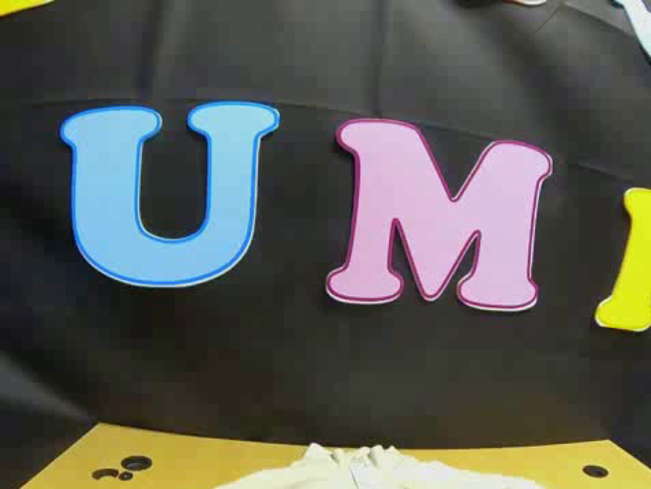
Compute the depth of the black cloth wall seen at column 284, row 372 in camera coordinates. I need it in mm. Return JSON. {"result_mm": 669}
Compute the depth of pixel column 8, row 185 in camera coordinates. I need it in mm. Return JSON. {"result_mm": 583}
Compute the depth of pixel column 134, row 153 in camera coordinates. I need it in mm. Return JSON. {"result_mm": 591}
Compute the depth of pixel column 205, row 327 in camera coordinates. I need it in mm. Return JSON. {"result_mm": 648}
Compute the depth of pixel column 355, row 273 in camera coordinates. I need it in mm. Return JSON. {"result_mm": 634}
Compute the depth of pixel column 355, row 85 in camera coordinates. I need it in mm. Return JSON. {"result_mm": 605}
Can you tell how far pixel column 442, row 247 is from the camera in mm? Return JSON. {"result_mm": 636}
Distance of pixel column 575, row 384 from the lens in mm? Return JSON. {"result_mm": 688}
